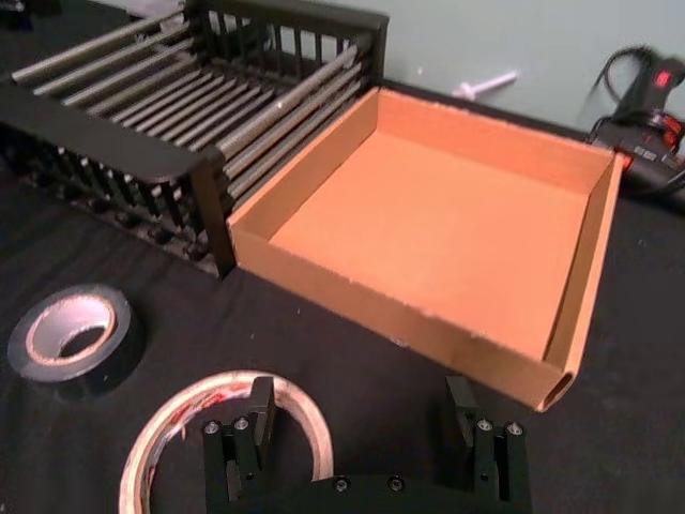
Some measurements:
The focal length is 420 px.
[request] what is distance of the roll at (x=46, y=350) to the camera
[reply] Its depth is about 22.5 cm.
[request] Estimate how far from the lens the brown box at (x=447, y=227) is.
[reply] 30.3 cm or so.
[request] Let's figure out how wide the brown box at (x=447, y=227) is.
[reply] 20.2 cm wide.
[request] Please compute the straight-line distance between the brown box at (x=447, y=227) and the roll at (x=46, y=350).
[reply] About 25.8 cm.
